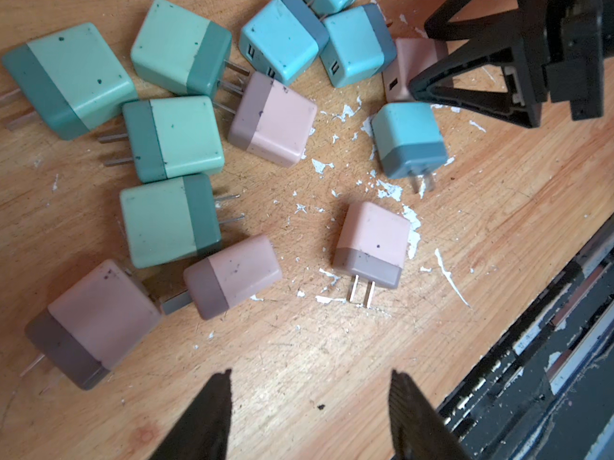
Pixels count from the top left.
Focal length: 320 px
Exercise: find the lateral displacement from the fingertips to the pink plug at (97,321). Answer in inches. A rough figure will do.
left by 4in
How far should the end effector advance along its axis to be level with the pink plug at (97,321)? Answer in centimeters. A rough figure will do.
5cm
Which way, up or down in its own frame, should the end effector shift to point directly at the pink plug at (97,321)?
down
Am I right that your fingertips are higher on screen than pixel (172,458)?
yes
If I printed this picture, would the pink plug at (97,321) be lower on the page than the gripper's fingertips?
no
